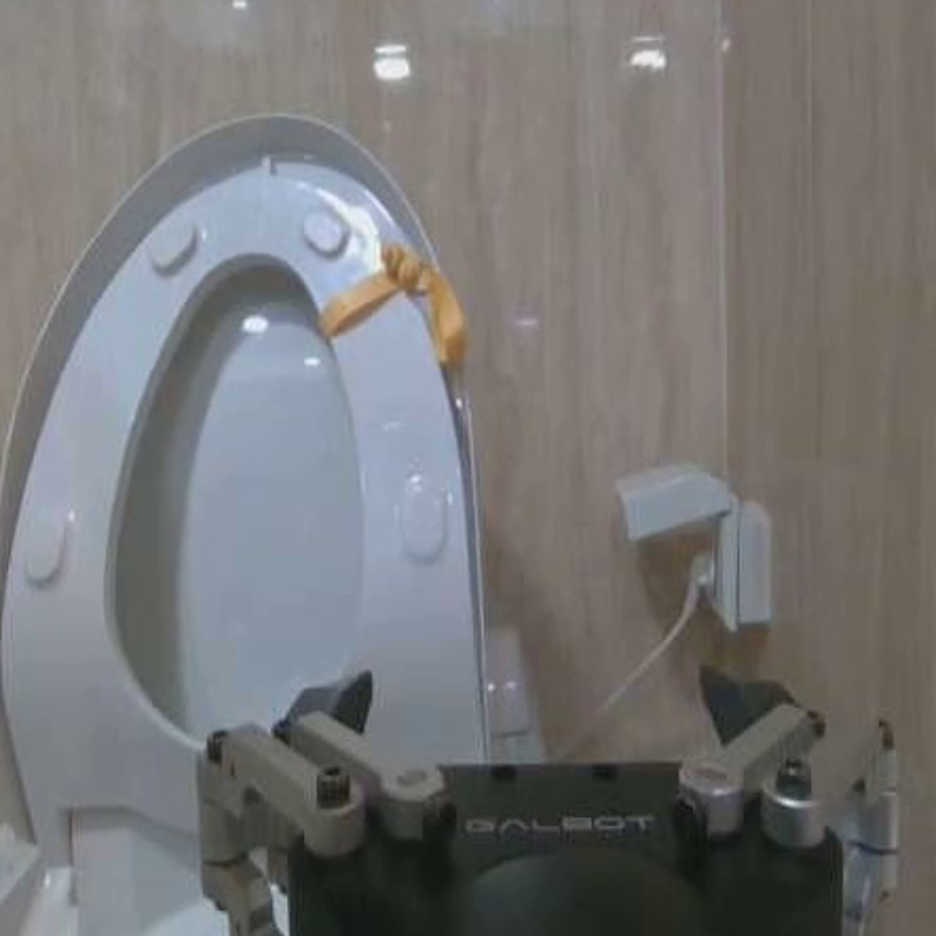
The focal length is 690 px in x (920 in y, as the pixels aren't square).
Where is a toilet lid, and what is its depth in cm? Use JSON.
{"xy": [237, 525], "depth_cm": 55.8}
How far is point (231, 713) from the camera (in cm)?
55.2
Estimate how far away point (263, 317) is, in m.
0.560
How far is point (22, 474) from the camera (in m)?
0.513
